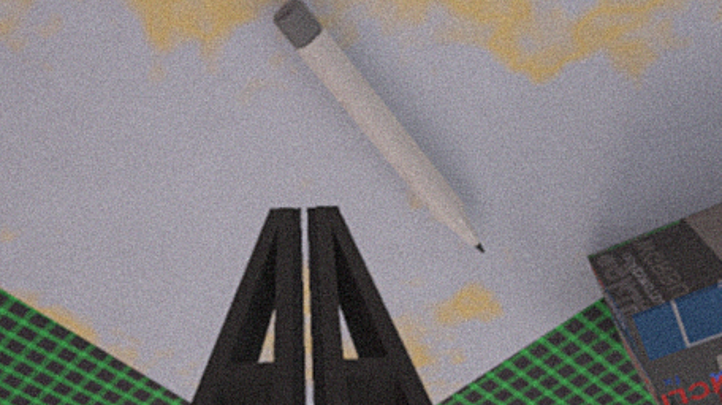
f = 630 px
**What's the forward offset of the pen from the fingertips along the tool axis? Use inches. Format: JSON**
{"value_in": 3.6}

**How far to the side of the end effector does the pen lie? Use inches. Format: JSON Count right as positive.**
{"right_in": 0.9}

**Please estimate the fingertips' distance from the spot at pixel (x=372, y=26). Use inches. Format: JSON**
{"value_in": 4.1}

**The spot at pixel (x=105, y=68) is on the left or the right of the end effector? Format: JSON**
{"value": "left"}

